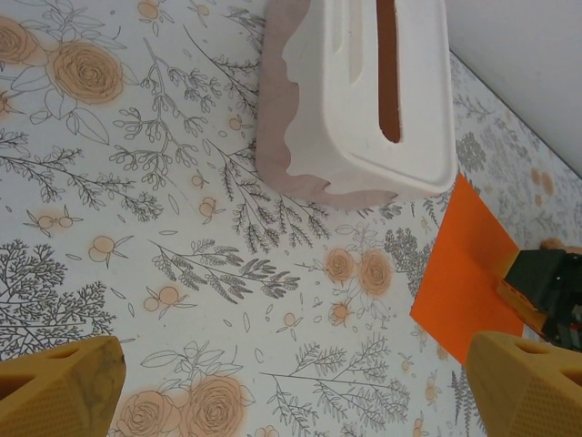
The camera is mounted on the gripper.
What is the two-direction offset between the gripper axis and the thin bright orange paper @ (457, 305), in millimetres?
The gripper should go 177 mm to the right and 174 mm down.
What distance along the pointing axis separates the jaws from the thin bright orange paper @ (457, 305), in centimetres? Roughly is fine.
24 cm in the pointing direction.
